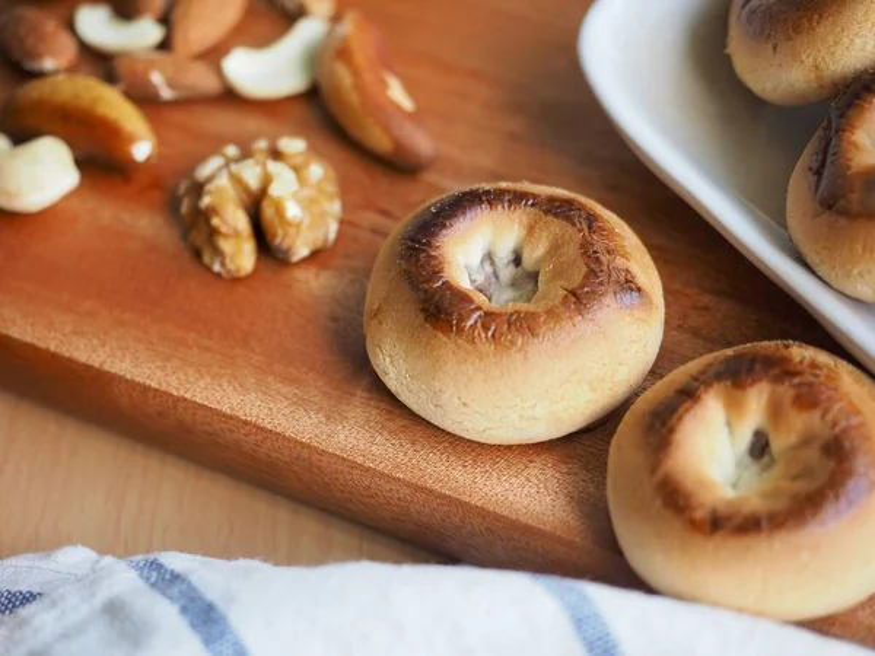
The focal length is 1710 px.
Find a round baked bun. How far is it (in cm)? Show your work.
Location: (514, 312)
Opposite edges: (365, 315), (662, 309)
Size in the image = √((662 − 365)² + (315 − 309)²) = 297 px
Real size ≈ 4.6 cm
Distance from the camera = focal length × real size ÷ size in the image = 1710 × 4.6 ÷ 297 = 26.5 cm
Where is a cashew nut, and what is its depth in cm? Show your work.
Location: (277, 63)
Opposite edges: (232, 88), (330, 25)
Size in the image = √((330 − 232)² + (88 − 25)²) = 117 px
Real size ≈ 2.2 cm
Distance from the camera = focal length × real size ÷ size in the image = 1710 × 2.2 ÷ 117 = 32.2 cm
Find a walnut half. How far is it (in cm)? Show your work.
Location: (263, 196)
Opposite edges: (184, 223), (337, 185)
Size in the image = √((337 − 184)² + (223 − 185)²) = 158 px
Real size ≈ 2.7 cm
Distance from the camera = focal length × real size ÷ size in the image = 1710 × 2.7 ÷ 158 = 29.2 cm
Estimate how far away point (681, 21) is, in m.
0.312
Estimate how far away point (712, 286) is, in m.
0.296
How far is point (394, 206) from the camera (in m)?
0.311
